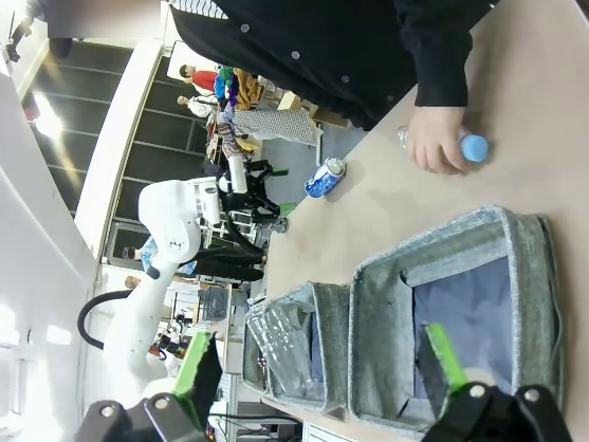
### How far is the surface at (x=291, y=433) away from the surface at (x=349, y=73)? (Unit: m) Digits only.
2.80

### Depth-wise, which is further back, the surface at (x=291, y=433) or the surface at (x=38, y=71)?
surface at (x=38, y=71)

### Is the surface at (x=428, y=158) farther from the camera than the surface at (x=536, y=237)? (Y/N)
Y.

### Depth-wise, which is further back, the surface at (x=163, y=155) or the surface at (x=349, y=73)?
surface at (x=163, y=155)

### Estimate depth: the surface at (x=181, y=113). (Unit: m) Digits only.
6.69

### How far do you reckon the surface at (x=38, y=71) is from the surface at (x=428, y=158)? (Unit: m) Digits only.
6.15

